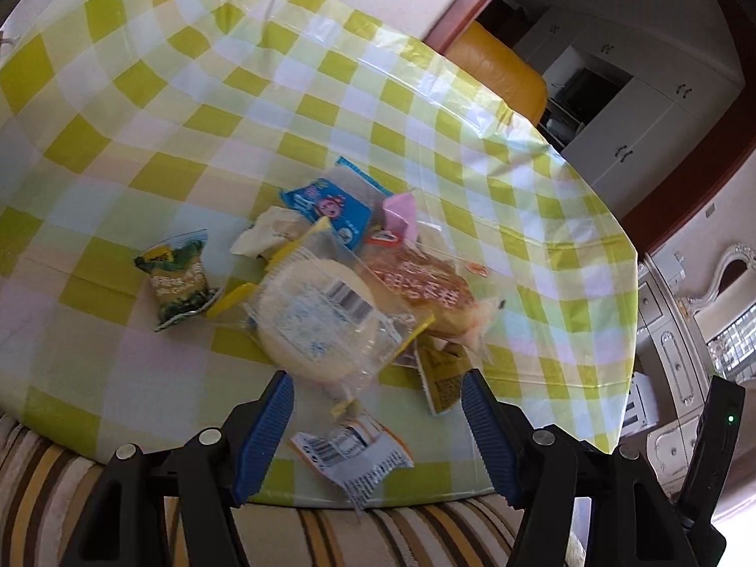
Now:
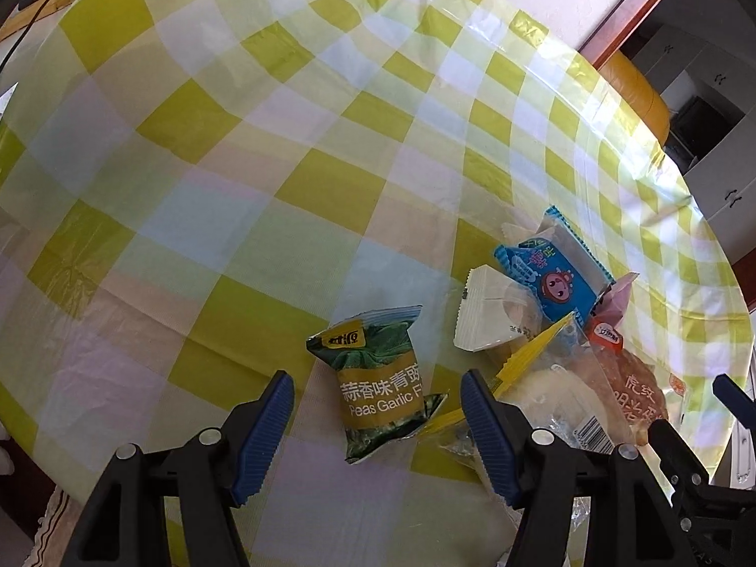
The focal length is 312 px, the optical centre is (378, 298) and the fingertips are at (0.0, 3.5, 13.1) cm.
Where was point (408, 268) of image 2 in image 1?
[215, 218]
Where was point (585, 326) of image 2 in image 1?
[361, 234]
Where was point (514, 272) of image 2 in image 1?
[295, 205]
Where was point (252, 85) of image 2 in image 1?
[120, 113]
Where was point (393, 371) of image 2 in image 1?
[185, 271]
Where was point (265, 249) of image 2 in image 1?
[119, 218]
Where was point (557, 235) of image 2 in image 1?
[334, 174]
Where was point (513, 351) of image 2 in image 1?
[279, 252]
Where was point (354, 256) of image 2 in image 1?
[175, 215]
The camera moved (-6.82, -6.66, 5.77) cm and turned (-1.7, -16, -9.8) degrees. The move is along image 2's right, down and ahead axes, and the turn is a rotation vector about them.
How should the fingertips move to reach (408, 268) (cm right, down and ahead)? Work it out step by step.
In image 1: (215, 218)
Lens distortion: too large to triangulate
Estimated depth ~ 17.5 cm
Right of the camera = (x - centre x) * depth / focal length = (408 - 378) * 17.5 / 312 = 1.7 cm
Down from the camera = (y - centre y) * depth / focal length = (268 - 298) * 17.5 / 312 = -1.7 cm
Offset = (right, down, depth) - fingertips = (1.7, -1.7, 17.5) - (0.0, 3.5, 13.1) = (1.7, -5.2, 4.4) cm
Between the fingers? no
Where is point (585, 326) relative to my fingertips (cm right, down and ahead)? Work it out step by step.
In image 1: (361, 234)
Lens distortion: too large to triangulate
Estimated depth ~ 16.4 cm
Right of the camera ~ 13.0 cm
Down from the camera ~ 1.8 cm
Offset = (right, down, depth) - fingertips = (13.0, 1.8, 16.4) - (0.0, 3.5, 13.1) = (13.0, -1.7, 3.3) cm
Between the fingers? no
